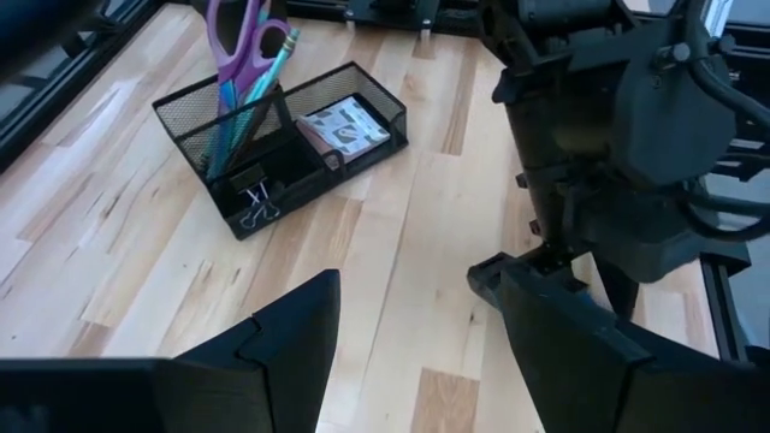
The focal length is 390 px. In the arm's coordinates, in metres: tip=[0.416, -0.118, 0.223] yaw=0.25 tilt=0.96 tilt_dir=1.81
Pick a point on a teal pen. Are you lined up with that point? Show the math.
Teal pen: at (267, 73)
Where the gripper would land if lowered straight down: (395, 416)
Gap right in the picture ≈ -0.113 m
Gap up in the picture ≈ 0.249 m
Picture right, in the arm's axes = (cos(yaw), sin(yaw)) = (cos(0.25), sin(0.25)) = (0.969, 0.247)
Picture up, in the arm's axes = (-sin(yaw), cos(yaw)) = (-0.247, 0.969)
Move = gap right × picture right + gap up × picture up = -0.113 × (0.969, 0.247) + 0.249 × (-0.247, 0.969) = (-0.171, 0.213) m
Goal = tip + move = (0.416, -0.118) + (-0.171, 0.213) = (0.245, 0.095) m
Length of the move = √((-0.171)² + 0.213²) = 0.273 m
Lined up (within 0.02 m)? 0.273 ≥ 0.02, so no
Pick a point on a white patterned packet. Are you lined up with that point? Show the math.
White patterned packet: at (345, 126)
Where the gripper would land if lowered straight down: (395, 416)
Gap right in the picture ≈ -0.054 m
Gap up in the picture ≈ 0.285 m
Picture right, in the arm's axes = (cos(yaw), sin(yaw)) = (cos(0.25), sin(0.25)) = (0.969, 0.247)
Picture up, in the arm's axes = (-sin(yaw), cos(yaw)) = (-0.247, 0.969)
Move = gap right × picture right + gap up × picture up = -0.054 × (0.969, 0.247) + 0.285 × (-0.247, 0.969) = (-0.123, 0.263) m
Goal = tip + move = (0.416, -0.118) + (-0.123, 0.263) = (0.293, 0.145) m
Length of the move = √((-0.123)² + 0.263²) = 0.290 m
Lined up (within 0.02 m)? 0.290 ≥ 0.02, so no
